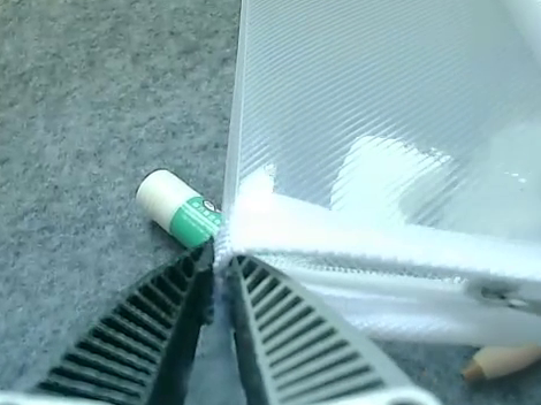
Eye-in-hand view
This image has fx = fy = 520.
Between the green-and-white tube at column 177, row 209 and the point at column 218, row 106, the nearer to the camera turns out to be the green-and-white tube at column 177, row 209.
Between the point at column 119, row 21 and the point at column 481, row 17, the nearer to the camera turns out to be the point at column 481, row 17.
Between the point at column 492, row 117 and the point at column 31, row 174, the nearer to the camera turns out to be the point at column 492, row 117.
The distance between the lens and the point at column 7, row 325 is 20.8 cm.
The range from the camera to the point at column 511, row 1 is 23.1 cm.
